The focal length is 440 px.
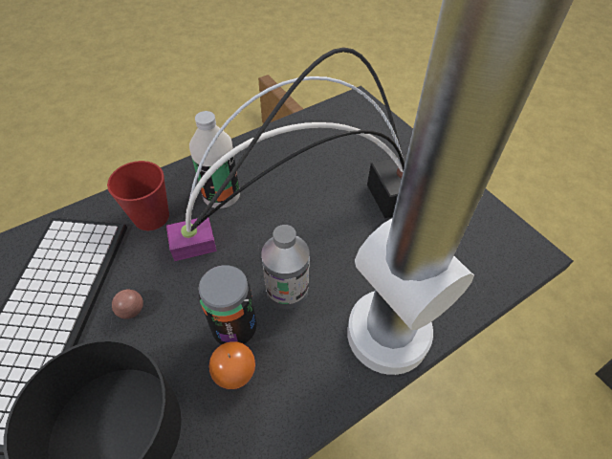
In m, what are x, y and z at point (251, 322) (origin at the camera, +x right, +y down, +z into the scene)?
(-0.075, 0.128, 0.604)

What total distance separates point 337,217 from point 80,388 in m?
0.466

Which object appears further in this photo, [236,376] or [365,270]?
[236,376]

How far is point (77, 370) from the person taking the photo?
0.564m

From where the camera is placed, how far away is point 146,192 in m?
0.769

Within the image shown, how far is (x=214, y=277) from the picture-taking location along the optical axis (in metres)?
0.557

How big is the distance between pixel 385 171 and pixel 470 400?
0.941m

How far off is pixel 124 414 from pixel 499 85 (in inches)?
22.44

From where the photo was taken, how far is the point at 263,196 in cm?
80.6

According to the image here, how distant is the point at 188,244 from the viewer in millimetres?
696

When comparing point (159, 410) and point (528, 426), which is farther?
point (528, 426)

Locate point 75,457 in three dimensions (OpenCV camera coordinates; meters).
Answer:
(-0.284, 0.280, 0.541)

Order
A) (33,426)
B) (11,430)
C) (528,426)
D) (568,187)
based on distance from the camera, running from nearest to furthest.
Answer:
(11,430), (33,426), (528,426), (568,187)

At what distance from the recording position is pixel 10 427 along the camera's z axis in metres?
0.479

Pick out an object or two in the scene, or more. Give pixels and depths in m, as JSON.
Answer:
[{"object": "cup", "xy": [140, 185], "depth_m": 0.756}, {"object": "jar", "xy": [228, 304], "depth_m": 0.535}, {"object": "bottle", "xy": [215, 153], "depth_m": 0.690}]

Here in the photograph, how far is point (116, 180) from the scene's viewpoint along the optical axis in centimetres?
71.5

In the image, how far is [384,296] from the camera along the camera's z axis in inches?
19.39

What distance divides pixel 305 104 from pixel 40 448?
6.385ft
